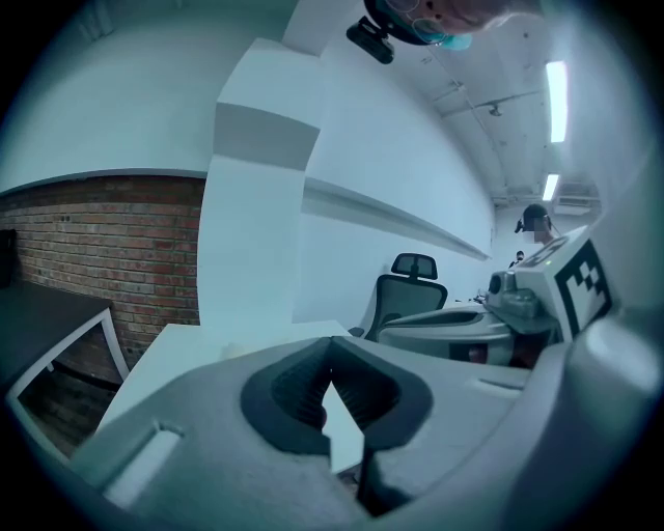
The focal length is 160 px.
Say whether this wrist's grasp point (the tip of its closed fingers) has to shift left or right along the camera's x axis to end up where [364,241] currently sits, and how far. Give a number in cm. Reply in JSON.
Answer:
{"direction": "right", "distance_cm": 22.8}

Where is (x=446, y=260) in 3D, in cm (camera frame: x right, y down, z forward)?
(139.8, -0.9, 161.6)

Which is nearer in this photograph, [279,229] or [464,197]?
[279,229]

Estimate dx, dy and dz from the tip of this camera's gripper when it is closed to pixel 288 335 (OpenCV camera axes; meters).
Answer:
(-0.182, 0.259, 0.498)

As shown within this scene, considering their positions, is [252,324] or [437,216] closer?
[252,324]

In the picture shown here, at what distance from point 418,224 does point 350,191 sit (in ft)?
2.695

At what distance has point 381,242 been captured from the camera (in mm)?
1117

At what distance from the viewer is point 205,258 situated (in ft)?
1.678

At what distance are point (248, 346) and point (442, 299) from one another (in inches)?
45.54

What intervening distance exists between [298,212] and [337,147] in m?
0.451

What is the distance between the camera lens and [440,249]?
1.517 meters

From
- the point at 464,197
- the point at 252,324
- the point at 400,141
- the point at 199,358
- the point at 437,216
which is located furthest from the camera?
the point at 464,197

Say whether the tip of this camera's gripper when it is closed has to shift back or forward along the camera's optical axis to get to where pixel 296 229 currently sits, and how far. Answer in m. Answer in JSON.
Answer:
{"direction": "forward", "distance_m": 0.545}

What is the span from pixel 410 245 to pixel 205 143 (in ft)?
5.031

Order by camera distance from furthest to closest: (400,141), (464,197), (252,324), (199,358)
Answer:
(464,197) → (400,141) → (252,324) → (199,358)

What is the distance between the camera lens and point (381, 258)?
1139 millimetres

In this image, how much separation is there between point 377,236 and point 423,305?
0.596 meters

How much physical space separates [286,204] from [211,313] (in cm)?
56.1

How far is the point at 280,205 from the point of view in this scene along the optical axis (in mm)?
612

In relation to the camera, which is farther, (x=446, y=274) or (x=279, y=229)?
(x=446, y=274)

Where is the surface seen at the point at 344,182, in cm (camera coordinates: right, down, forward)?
(7.9, -42.6, 77.5)

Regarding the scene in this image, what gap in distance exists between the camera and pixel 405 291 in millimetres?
1077

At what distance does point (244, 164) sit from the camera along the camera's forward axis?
521mm

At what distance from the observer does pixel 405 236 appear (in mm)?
1232

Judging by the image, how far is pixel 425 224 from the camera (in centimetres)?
124.0

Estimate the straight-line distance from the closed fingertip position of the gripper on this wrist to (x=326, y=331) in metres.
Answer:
0.627

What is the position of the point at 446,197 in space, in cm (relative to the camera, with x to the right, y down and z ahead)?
(117.7, -64.9, 129.5)
